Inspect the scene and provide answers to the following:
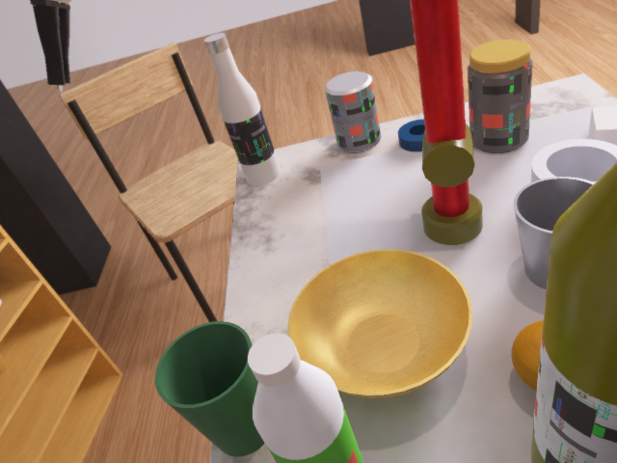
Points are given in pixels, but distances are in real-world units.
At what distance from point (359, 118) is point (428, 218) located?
0.243m

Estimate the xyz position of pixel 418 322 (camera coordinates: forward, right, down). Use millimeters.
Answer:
(518, 116, 95)

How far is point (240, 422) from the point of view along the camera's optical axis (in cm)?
41.8

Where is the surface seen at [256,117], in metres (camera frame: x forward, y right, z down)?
(0.741, -0.077, -0.171)

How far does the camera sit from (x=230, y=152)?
1.847 meters

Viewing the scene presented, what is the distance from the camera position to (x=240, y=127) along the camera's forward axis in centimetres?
73.8

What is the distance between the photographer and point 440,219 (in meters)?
0.586

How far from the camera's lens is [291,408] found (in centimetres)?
30.8

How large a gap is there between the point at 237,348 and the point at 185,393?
6.0 cm

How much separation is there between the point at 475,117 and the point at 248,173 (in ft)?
1.160

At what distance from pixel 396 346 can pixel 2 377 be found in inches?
53.23

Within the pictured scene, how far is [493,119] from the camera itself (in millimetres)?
678

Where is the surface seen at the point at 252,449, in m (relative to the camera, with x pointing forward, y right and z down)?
(0.453, -0.051, 0.199)

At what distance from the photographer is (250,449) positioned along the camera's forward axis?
1.486 feet

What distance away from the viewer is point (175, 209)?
5.370 ft

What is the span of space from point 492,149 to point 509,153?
26 millimetres

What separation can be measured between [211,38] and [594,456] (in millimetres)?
637

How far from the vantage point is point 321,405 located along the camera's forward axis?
1.040 ft
